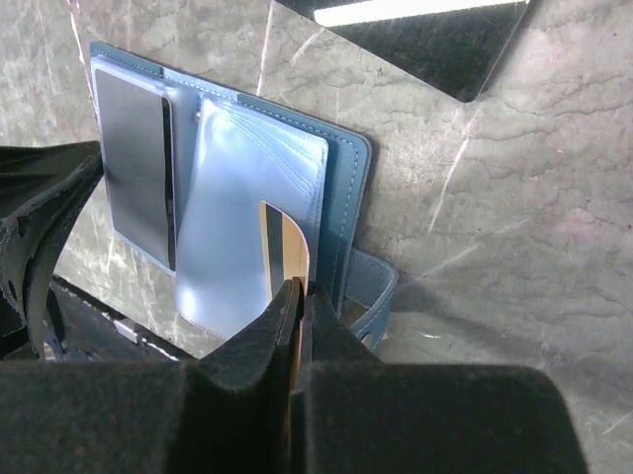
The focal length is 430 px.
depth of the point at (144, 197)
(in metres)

0.203 metres

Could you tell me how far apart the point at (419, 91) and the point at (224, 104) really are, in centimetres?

7.7 centimetres

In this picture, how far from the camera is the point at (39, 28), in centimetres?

23.2 centimetres

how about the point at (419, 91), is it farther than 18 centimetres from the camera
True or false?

false

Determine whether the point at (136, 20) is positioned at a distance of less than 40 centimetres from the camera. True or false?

true

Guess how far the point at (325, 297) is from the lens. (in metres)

0.123 metres

